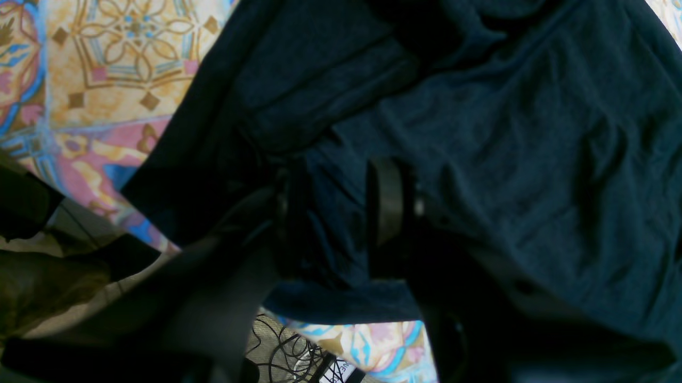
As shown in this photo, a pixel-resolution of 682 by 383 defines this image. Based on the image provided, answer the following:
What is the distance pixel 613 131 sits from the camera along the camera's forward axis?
0.183 meters

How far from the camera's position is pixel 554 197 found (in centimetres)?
17.8

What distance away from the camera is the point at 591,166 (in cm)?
18.2

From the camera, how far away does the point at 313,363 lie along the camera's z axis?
3.059 feet

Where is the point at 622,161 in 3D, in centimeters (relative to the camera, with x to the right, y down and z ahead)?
(17.4, -2.0, 18.0)

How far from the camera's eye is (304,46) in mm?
163

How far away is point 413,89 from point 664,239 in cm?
19.7

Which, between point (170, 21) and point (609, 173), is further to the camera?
point (609, 173)

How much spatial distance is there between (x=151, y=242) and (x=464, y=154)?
0.177m

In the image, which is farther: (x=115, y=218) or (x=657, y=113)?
(x=657, y=113)

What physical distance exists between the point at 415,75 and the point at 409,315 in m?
0.138

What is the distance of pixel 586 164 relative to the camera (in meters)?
0.182

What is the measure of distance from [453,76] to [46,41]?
213 mm

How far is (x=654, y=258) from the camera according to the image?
7.24 inches

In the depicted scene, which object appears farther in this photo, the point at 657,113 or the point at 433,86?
the point at 657,113

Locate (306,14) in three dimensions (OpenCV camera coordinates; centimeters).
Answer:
(-2.3, -10.2, 16.3)

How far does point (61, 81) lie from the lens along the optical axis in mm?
141

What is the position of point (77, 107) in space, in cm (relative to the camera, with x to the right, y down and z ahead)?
(-13.5, -4.4, 14.3)

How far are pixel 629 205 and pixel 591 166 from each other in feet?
0.110

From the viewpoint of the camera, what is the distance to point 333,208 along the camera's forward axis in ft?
0.505

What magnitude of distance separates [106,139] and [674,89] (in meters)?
0.367
